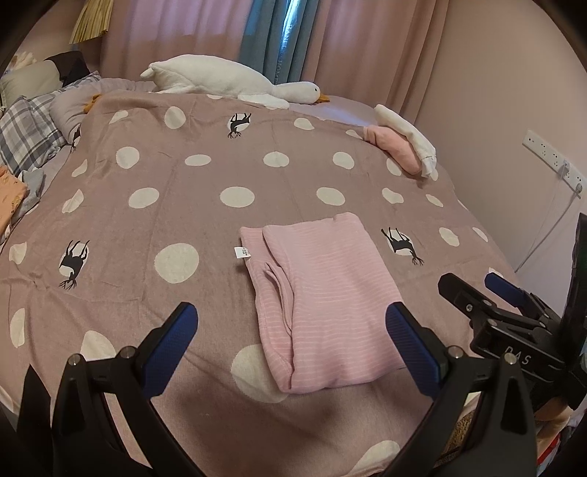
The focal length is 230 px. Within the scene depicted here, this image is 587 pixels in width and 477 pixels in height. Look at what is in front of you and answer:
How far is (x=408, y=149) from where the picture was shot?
2.033 feet

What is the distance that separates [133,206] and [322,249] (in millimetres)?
357

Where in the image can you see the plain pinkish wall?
(495, 91)

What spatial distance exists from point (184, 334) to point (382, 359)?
0.215 metres

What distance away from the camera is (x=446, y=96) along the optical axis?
1045 mm

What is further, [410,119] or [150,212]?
[410,119]

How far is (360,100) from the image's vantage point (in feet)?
4.098

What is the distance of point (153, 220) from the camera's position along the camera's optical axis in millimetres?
330

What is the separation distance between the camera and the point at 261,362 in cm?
21.1

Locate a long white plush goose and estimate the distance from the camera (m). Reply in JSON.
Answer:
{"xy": [227, 79], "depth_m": 0.613}

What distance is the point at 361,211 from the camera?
1.555 feet

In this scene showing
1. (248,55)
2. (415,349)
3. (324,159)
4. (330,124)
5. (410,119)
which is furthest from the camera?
(410,119)

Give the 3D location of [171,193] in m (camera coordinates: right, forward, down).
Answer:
(-0.244, 0.392, -0.092)

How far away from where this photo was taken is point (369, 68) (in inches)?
42.69

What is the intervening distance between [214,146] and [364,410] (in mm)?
639

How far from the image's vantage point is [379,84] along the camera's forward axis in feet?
3.826

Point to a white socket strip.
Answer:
(550, 157)

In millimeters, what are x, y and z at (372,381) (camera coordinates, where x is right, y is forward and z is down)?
(91, 214, 165)

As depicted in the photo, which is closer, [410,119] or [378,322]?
[378,322]

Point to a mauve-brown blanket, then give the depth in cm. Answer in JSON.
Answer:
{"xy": [205, 220], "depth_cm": 35.8}

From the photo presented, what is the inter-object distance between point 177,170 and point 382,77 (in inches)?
56.39
